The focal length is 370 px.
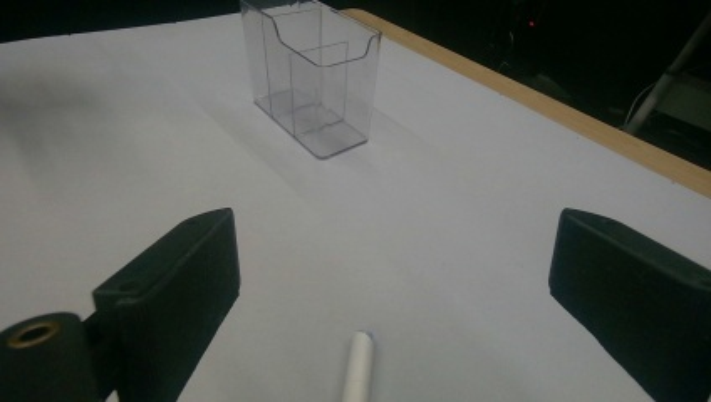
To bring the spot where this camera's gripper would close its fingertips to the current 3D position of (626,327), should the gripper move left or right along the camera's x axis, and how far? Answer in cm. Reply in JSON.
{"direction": "right", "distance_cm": 4.4}

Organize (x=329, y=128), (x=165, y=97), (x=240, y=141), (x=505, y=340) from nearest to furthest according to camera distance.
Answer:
1. (x=505, y=340)
2. (x=329, y=128)
3. (x=240, y=141)
4. (x=165, y=97)

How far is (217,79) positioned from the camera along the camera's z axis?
0.420m

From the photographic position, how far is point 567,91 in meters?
1.874

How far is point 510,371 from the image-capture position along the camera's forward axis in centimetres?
20.3

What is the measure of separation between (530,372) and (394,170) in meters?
0.186

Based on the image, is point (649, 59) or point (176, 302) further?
point (649, 59)

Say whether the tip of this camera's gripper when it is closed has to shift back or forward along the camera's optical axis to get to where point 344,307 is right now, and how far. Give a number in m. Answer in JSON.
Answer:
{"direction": "forward", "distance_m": 0.110}

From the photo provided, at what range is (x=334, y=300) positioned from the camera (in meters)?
0.225

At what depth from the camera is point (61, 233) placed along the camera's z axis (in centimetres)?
24.1

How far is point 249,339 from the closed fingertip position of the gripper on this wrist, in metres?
0.132

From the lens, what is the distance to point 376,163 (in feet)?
1.087

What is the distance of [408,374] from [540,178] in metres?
0.231

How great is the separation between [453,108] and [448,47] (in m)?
1.479

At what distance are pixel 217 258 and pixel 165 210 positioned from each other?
0.218m

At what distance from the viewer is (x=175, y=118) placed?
35.5 centimetres

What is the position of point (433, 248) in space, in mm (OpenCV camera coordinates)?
(57, 35, 264)

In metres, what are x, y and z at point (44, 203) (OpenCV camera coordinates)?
(-0.222, 0.002, 0.259)

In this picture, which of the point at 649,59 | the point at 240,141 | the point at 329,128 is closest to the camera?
the point at 329,128

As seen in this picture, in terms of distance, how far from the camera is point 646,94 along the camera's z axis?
1504 mm

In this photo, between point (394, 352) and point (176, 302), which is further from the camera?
point (394, 352)

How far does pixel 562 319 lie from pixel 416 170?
162 millimetres

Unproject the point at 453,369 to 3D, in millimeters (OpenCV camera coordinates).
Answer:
(54, 93, 201)

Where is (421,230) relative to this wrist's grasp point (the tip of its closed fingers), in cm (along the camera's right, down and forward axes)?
(4.2, 1.6, 16.3)

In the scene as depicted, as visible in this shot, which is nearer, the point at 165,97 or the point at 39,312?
the point at 39,312

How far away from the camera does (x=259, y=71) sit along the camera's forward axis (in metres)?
0.347

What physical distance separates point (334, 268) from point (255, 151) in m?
0.145
